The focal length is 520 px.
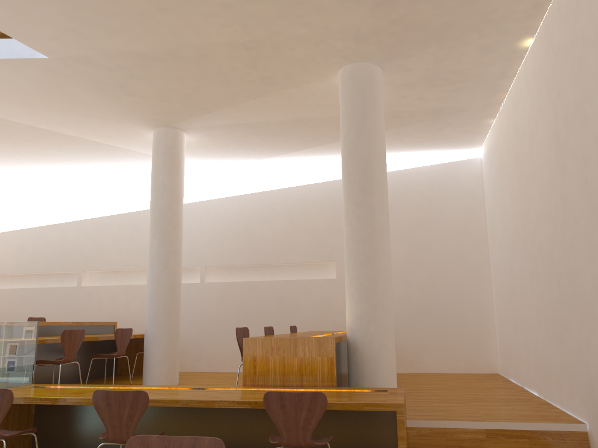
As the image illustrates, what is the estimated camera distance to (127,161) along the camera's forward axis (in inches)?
324

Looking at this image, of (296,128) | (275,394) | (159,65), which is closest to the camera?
(275,394)

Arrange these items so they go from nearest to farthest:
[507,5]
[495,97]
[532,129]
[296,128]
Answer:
[507,5] → [532,129] → [495,97] → [296,128]

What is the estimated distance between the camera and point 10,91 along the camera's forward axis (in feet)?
19.4

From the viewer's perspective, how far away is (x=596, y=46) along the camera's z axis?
312 centimetres

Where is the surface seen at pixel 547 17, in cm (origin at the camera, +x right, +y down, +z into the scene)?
(195, -163, 407)

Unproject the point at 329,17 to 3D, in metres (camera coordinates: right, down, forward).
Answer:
(0.25, -1.69, 4.23)

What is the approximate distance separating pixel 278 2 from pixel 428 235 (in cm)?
462

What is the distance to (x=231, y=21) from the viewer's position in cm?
433

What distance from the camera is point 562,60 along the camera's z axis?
376 centimetres

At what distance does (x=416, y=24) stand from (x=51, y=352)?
553cm

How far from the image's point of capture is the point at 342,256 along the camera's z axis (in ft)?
25.9

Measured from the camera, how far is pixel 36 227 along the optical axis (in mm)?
9087

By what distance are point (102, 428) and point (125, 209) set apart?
17.1ft

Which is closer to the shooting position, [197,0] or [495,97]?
[197,0]

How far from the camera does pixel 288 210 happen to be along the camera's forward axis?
8199 millimetres

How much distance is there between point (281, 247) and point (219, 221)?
1127 millimetres

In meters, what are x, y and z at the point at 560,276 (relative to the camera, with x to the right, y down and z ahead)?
(2.06, 0.42, 4.08)

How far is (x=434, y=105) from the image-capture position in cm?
600

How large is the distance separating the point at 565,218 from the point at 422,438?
1962 millimetres

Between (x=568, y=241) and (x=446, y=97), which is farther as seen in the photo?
(x=446, y=97)

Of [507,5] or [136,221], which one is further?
[136,221]

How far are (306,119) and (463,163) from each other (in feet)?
8.99
